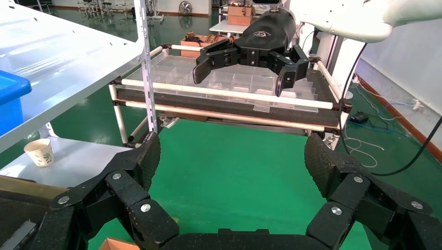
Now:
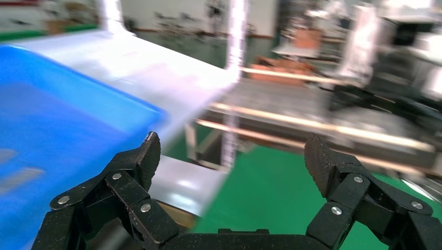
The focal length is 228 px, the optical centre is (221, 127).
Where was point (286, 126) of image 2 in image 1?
[211, 99]
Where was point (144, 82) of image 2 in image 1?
[25, 55]
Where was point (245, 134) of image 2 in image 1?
[170, 110]
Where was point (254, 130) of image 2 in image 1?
[179, 106]
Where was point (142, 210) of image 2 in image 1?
on the gripper
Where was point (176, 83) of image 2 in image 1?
[67, 55]
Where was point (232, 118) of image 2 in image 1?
[156, 95]
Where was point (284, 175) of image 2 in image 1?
[202, 144]
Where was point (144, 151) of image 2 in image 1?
on the gripper
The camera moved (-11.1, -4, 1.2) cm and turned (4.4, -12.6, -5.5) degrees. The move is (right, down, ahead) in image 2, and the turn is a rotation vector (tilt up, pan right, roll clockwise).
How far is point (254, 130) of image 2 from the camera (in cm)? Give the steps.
In image 1: (179, 106)
Lens distortion: small
Corrected for the turn = (179, 106) rotated by (-4.4, 12.6, 5.5) degrees = (231, 122)
Shift in x = 231 - 254 = -23 px
Pixels from centre = 231 - 221 = 10 px
Depth = (focal length · move right - pixels from centre · move ahead) / shift = (228 · (-11.1) - 10 · 1.2) / (-23) = (-2530.8 - 12) / (-23) = -2542.8 / (-23) = 110.6 cm
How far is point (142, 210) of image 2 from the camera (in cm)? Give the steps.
In image 1: it moves with the camera, so can't triangulate
Estimated depth ≈ 8.7 cm
